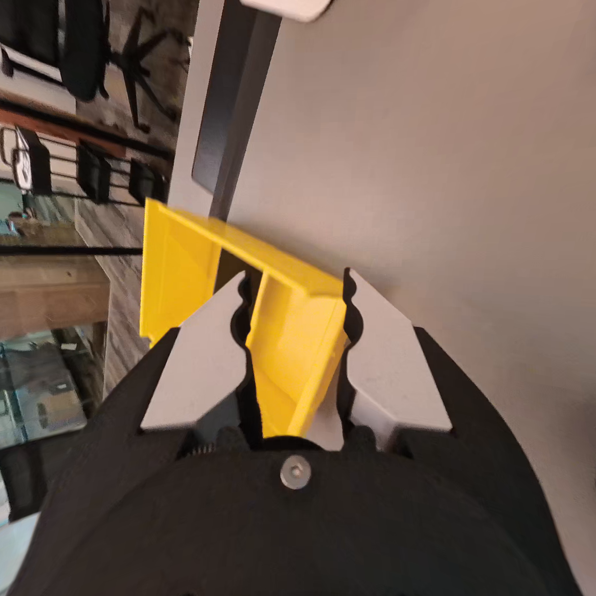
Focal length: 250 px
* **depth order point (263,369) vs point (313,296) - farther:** point (263,369)
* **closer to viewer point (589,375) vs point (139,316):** point (589,375)
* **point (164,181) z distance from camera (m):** 1.772
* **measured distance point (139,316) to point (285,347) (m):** 2.618
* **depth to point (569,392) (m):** 0.181
